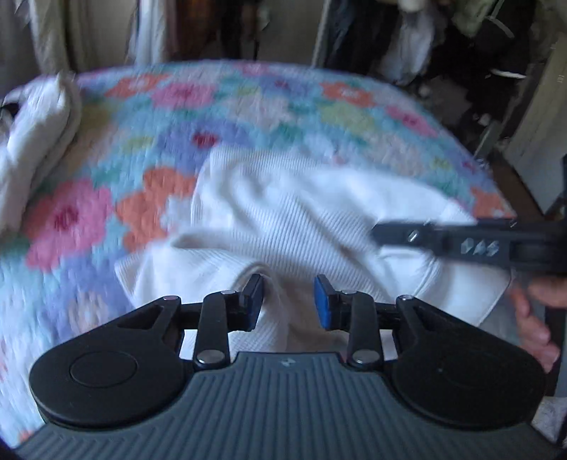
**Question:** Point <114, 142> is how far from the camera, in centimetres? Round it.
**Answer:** 38 centimetres

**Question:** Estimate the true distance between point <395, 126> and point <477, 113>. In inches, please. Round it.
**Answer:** 57 inches

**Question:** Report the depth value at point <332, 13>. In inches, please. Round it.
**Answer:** 34 inches

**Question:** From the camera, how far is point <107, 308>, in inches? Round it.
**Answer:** 8 inches

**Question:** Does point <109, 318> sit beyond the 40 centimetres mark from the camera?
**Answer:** no

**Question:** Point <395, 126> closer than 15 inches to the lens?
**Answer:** no

